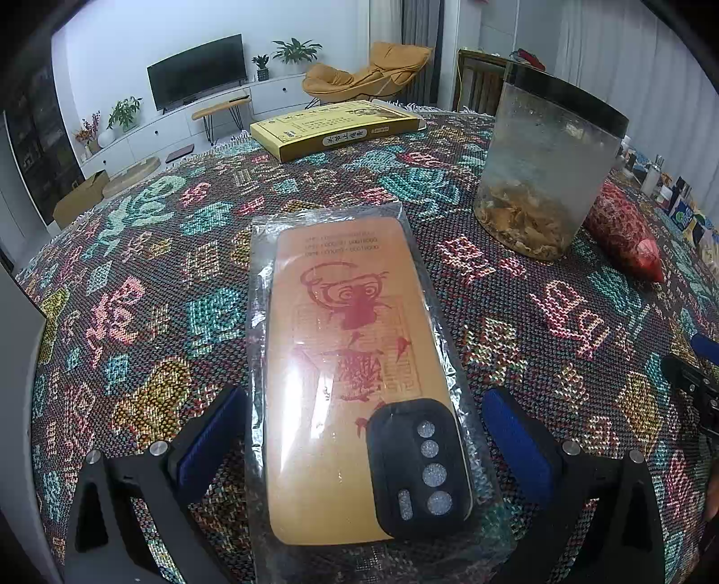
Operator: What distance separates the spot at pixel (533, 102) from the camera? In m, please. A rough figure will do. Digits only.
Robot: 0.10
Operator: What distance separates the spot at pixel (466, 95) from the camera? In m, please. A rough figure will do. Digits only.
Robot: 1.59
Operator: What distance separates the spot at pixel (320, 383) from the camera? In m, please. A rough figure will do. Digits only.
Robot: 0.10
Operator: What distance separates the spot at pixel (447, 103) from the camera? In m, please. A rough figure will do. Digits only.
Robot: 1.78
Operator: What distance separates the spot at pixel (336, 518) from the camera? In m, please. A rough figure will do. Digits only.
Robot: 0.07
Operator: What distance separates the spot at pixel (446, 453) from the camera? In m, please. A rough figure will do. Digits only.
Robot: 0.08
